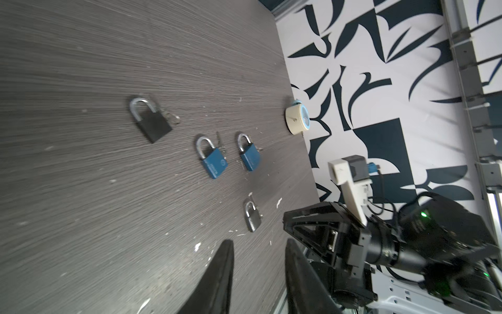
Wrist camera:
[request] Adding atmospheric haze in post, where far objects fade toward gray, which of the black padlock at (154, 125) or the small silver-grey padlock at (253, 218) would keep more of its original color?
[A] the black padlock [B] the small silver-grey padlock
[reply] A
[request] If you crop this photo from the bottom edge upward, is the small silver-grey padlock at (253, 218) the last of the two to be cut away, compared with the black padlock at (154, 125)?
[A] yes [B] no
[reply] B
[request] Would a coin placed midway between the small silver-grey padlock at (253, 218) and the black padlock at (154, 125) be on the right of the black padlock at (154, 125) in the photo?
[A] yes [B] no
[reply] A
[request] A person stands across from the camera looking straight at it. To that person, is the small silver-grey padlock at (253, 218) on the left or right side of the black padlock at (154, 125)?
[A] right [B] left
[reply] B
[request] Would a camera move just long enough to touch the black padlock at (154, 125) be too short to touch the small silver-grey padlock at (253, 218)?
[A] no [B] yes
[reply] B
